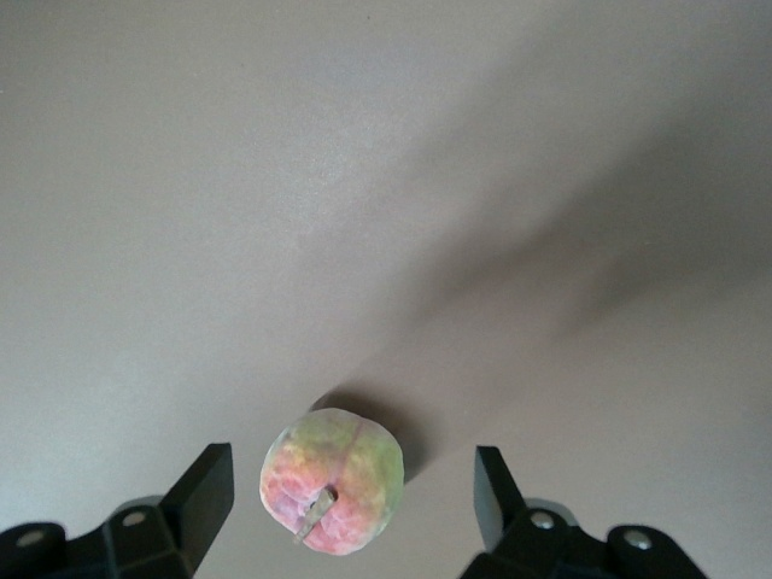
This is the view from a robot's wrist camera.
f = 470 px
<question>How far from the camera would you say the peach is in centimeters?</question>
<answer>21.9</answer>
